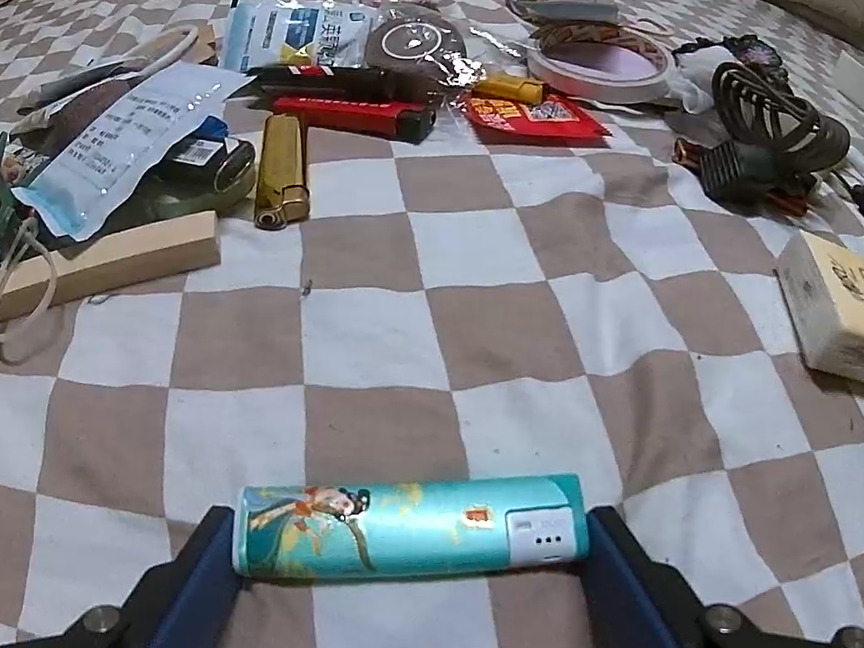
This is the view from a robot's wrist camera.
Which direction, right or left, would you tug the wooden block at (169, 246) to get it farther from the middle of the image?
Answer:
left
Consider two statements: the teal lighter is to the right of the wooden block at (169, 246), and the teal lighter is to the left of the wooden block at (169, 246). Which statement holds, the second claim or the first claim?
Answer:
the first claim
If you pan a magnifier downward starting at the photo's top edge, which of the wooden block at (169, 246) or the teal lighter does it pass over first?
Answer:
the wooden block
